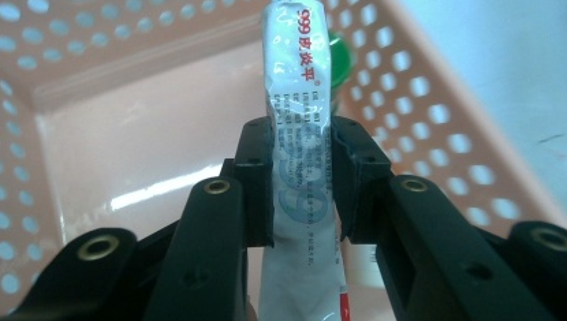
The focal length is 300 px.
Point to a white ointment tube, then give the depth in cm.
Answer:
(302, 134), 9.0 cm

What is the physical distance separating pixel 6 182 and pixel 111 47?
10.3 centimetres

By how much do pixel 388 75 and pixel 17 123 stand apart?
216mm

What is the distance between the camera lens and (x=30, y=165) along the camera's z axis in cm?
17.2

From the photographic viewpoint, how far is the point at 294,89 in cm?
8.7

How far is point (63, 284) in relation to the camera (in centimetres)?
5.0

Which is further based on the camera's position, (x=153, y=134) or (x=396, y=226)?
(x=153, y=134)

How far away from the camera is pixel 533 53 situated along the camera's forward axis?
222 mm

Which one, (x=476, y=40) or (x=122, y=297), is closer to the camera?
(x=122, y=297)

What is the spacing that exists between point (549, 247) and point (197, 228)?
0.239 ft

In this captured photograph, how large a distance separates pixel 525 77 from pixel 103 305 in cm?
27.9

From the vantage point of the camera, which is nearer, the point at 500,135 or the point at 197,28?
the point at 500,135

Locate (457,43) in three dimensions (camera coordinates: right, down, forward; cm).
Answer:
(13.3, -9.0, 22.6)

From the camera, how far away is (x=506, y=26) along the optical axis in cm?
23.1

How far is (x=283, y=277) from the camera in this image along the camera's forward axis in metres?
0.091

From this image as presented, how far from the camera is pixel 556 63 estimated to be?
219mm

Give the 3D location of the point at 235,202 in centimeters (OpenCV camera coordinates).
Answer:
(-1.1, 1.0, 6.9)

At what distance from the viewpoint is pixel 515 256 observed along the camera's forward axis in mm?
63
